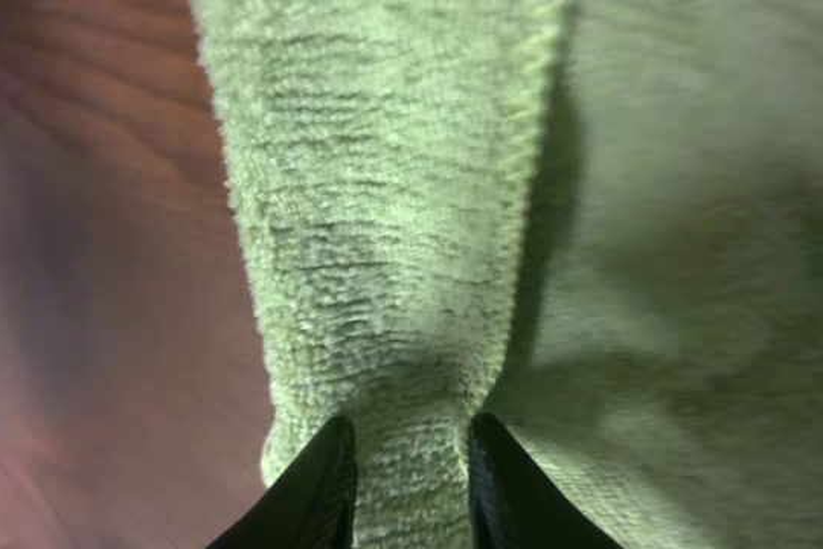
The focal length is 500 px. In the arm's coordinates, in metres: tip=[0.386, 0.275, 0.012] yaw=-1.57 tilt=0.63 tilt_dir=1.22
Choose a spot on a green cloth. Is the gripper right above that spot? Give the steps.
Green cloth: at (564, 189)
Where the gripper would land: (412, 447)
Gap right in the image ≈ 0.020 m
Gap up in the image ≈ 0.050 m
Image right, in the arm's axes = (cos(yaw), sin(yaw)) = (cos(-1.57), sin(-1.57)) = (0.001, -1.000)
Image up, in the arm's axes = (-sin(yaw), cos(yaw)) = (1.000, 0.001)
Move = gap right × image right + gap up × image up = 0.020 × (0.001, -1.000) + 0.050 × (1.000, 0.001) = (0.050, -0.020) m
Goal = tip + move = (0.386, 0.275) + (0.050, -0.020) = (0.436, 0.255) m
Distance to move = √(0.050² + (-0.020)²) = 0.054 m
Lined up (within 0.02 m)? 0.054 ≥ 0.02, so no
